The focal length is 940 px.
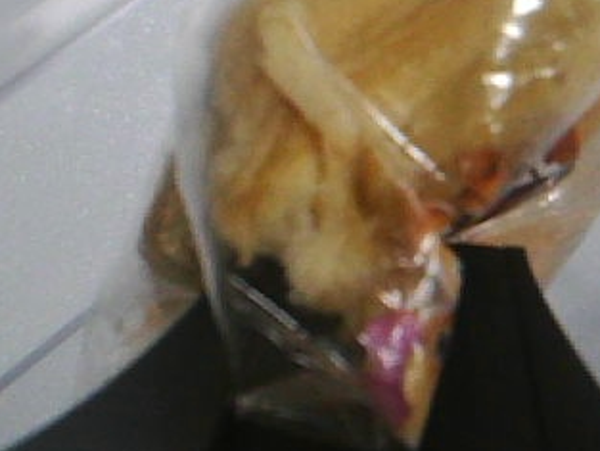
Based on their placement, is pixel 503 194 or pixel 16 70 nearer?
pixel 503 194

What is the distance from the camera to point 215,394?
3.46 inches

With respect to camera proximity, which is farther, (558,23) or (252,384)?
(558,23)

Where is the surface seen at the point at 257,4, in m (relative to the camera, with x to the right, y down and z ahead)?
(-0.006, -0.028, 0.118)

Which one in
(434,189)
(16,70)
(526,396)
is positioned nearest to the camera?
(526,396)

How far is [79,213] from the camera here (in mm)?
315

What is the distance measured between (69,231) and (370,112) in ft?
0.726

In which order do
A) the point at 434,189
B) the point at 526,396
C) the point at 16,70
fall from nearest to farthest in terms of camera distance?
the point at 526,396, the point at 434,189, the point at 16,70

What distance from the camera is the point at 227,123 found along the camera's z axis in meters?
0.108

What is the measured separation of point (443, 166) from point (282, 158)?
21 millimetres

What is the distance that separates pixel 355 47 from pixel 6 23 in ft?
0.826

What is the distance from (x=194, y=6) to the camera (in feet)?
1.094

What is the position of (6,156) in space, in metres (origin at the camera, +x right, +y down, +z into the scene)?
(-0.097, -0.024, 0.325)

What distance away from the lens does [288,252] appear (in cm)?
9.8

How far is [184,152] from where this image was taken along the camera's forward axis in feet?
0.385

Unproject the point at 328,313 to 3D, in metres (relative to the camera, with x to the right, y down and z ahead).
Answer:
(0.003, 0.009, 0.095)

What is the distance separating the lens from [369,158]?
102mm

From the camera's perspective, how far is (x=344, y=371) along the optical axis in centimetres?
9.3

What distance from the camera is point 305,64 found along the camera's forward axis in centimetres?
11.0

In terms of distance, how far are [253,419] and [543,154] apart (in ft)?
0.182

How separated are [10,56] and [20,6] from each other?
2.0cm

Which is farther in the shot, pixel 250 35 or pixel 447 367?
pixel 250 35
